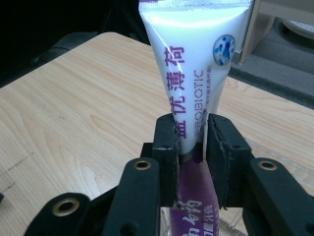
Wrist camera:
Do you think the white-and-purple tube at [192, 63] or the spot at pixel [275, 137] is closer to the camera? the white-and-purple tube at [192, 63]
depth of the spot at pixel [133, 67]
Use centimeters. 36.2 cm
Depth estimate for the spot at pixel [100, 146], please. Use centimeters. 26.0 cm
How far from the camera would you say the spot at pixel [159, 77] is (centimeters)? 34.1 cm
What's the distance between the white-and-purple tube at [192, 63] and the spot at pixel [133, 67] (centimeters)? 29.6 cm
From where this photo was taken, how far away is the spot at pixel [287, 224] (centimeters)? 4.6 cm
